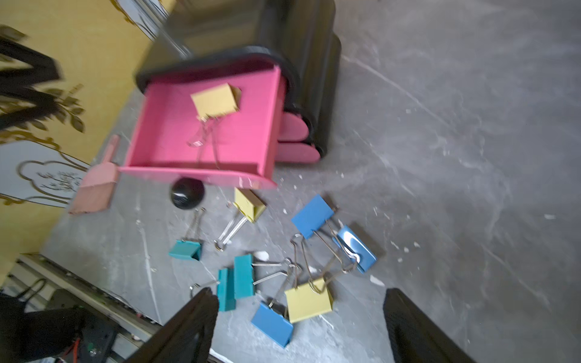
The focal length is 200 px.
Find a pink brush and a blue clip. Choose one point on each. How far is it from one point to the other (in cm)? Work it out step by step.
Pink brush: pixel (91, 201), depth: about 46.5 cm
Blue clip: pixel (309, 220), depth: about 27.6 cm
Gap in the image plane: about 48.7 cm
Depth gap = 46.5 - 27.6 = 18.9 cm
Total distance = sqrt(gap in the image plane^2 + depth gap^2) = sqrt(48.7^2 + 18.9^2) = 52.2 cm
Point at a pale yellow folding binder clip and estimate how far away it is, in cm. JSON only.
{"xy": [249, 204], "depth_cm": 31.0}
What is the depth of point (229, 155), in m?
0.21
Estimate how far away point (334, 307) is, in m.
0.25
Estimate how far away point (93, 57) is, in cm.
56.5
